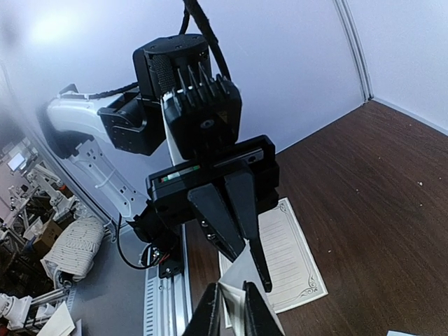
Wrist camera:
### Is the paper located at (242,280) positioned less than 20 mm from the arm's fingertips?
yes

